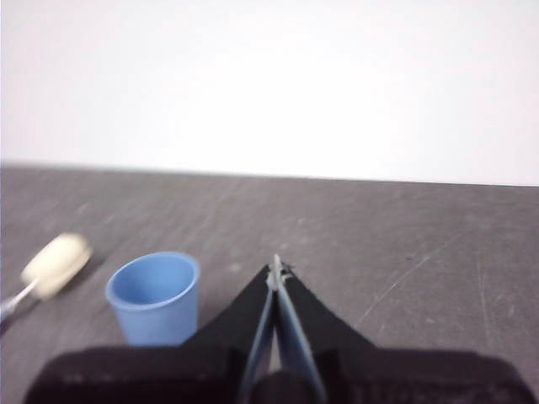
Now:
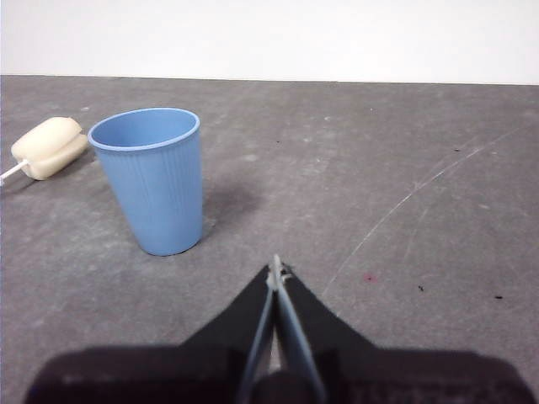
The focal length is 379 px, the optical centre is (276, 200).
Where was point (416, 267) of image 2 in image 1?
hidden
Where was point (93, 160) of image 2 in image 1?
[94, 274]
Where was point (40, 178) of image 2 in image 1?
[46, 299]
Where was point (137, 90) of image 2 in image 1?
[127, 187]
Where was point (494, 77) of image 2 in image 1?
[442, 176]
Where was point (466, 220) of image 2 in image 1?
[418, 336]
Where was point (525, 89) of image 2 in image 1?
[468, 188]
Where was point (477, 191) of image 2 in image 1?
[426, 304]
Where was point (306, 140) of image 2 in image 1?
[283, 247]
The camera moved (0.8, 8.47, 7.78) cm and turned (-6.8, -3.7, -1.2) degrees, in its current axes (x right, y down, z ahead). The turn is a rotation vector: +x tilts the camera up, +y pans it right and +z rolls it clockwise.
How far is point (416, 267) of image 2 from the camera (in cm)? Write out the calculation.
Same point in image 1: hidden, so can't triangulate
Estimated depth: about 30.3 cm
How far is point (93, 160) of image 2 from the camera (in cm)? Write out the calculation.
Same point in image 1: (94, 274)
Lens distortion: small
Corrected for the turn = (94, 274) rotated by (6.8, 3.7, 1.2) degrees = (125, 223)
Shift in y = 223 - 160 = 63 px
Pixels from centre = 223 - 200 = 23 px
Depth = (focal length * move down - pixels from centre * move ahead) / shift = (379 * 8.47 - 23 * 7.78) / 63 = (3210.13 - 178.94) / 63 = 3031.19 / 63 = 48.1 cm
